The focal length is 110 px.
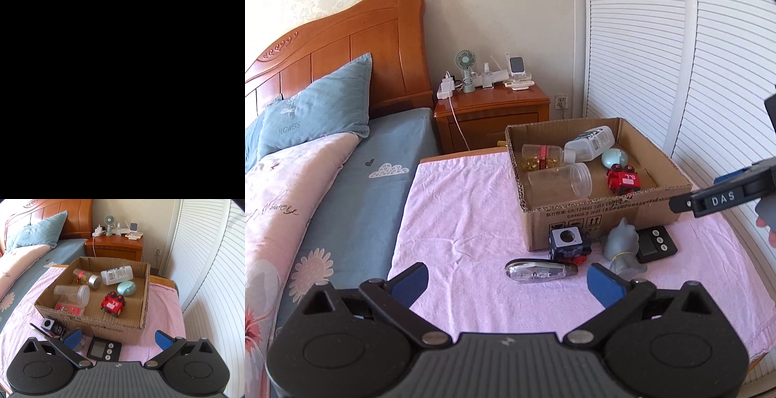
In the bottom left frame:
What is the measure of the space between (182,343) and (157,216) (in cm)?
123.7

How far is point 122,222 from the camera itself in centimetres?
95.9

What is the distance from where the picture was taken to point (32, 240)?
0.719 metres

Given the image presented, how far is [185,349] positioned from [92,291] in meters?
0.300

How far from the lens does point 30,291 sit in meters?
0.350

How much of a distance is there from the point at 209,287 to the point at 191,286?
240mm

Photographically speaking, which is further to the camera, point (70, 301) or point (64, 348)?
point (70, 301)

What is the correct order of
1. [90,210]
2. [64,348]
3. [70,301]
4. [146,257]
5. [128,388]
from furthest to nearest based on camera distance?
[146,257] > [90,210] > [70,301] > [64,348] > [128,388]

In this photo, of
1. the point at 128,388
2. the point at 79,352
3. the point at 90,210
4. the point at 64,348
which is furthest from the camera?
the point at 90,210

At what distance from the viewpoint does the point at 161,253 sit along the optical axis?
115.3cm

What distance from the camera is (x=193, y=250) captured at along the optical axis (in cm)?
56.3

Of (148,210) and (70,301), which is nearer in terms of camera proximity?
(70,301)

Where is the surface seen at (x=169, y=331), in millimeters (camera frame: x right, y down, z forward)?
(129, 69, 262)

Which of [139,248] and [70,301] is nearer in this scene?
[70,301]

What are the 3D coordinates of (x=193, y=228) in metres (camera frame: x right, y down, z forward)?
(0.514, -0.518, 0.521)

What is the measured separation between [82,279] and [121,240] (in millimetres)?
710

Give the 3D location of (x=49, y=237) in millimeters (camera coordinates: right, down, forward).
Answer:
(-606, -589, 741)

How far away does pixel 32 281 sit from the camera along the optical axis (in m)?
0.519

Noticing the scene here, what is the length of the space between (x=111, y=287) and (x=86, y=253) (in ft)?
2.434

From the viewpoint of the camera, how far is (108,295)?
0.924ft

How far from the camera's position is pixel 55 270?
0.436 m

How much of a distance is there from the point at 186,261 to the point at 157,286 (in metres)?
0.538

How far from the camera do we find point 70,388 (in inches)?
1.42
